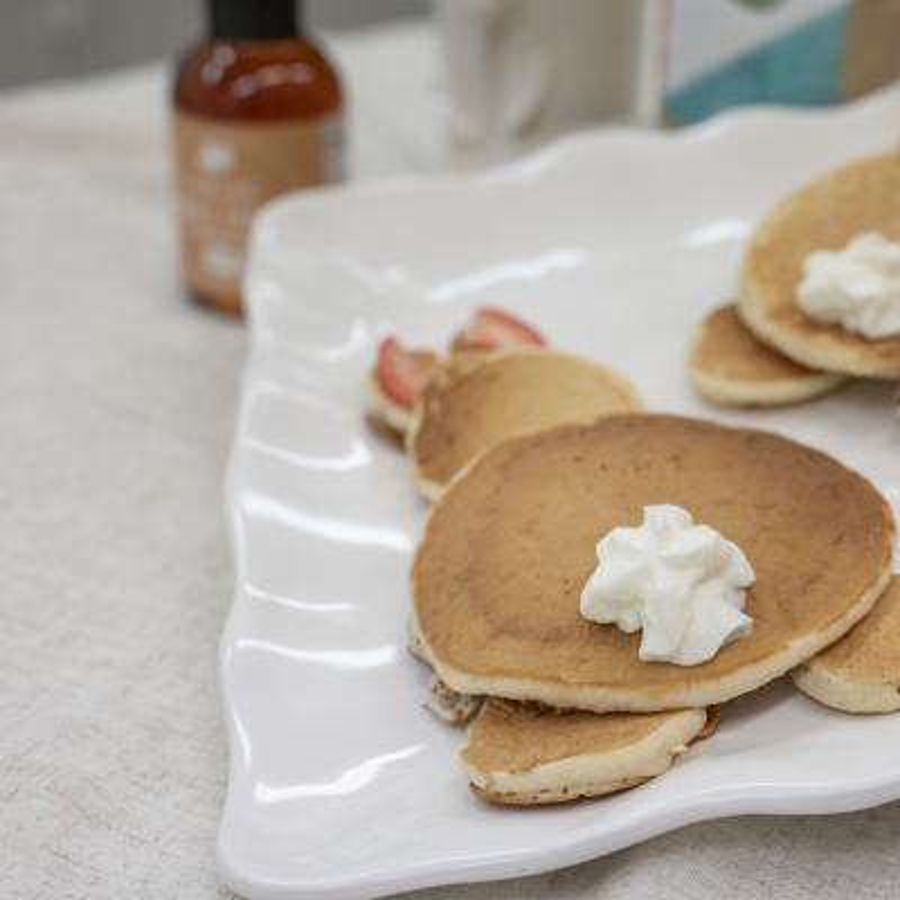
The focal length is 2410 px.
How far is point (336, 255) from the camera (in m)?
0.702
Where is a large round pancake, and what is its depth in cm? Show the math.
Location: (601, 487)
Edges: (412, 590), (894, 527)
Size in the image = √((894 − 412)² + (590 − 527)²) = 486 px
Actual size ≈ 10.7 cm
Depth = focal length × actual size ÷ size in the image = 2410 × 10.7 ÷ 486 = 53.1 cm
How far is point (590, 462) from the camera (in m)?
0.560
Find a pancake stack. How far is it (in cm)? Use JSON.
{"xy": [541, 550], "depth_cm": 53.1}
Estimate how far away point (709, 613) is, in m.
0.501
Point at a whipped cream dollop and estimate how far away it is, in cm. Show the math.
Location: (671, 586)
Edges: (597, 554), (750, 622)
Size in the image = √((750 − 597)² + (622 − 554)²) = 167 px
Actual size ≈ 3.5 cm
Depth = focal length × actual size ÷ size in the image = 2410 × 3.5 ÷ 167 = 50.5 cm
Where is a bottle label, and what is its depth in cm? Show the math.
Location: (239, 187)
Edges: (183, 275), (313, 118)
Size in the image = √((313 − 183)² + (275 − 118)²) = 204 px
Actual size ≈ 6.1 cm
Depth = focal length × actual size ÷ size in the image = 2410 × 6.1 ÷ 204 = 72.1 cm
